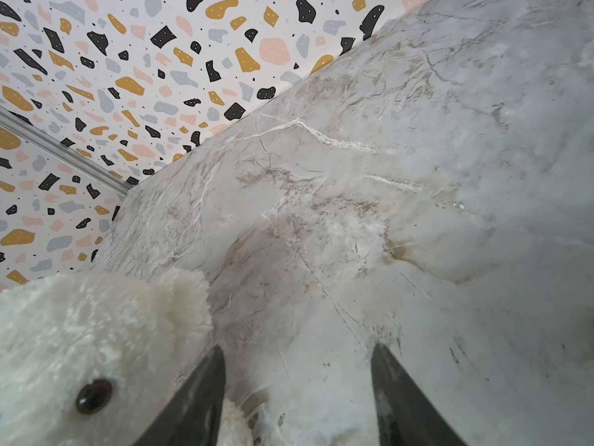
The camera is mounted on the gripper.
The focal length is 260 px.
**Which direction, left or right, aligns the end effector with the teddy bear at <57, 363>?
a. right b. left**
b

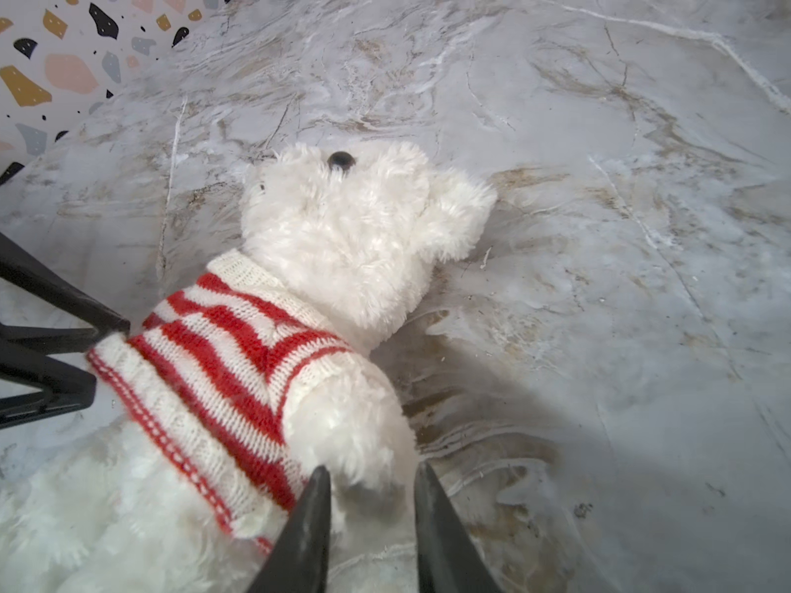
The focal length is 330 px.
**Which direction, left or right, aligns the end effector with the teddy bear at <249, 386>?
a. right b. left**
b

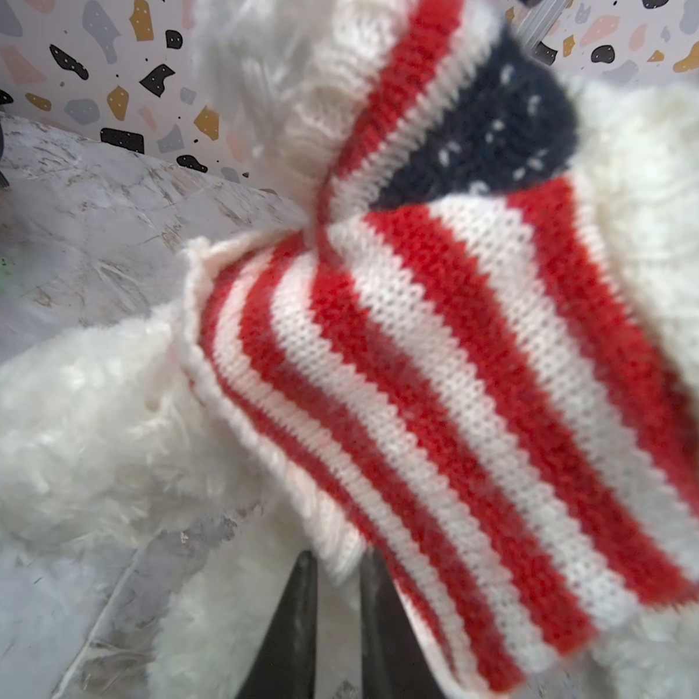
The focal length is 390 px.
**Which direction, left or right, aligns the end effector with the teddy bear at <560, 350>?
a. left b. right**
b

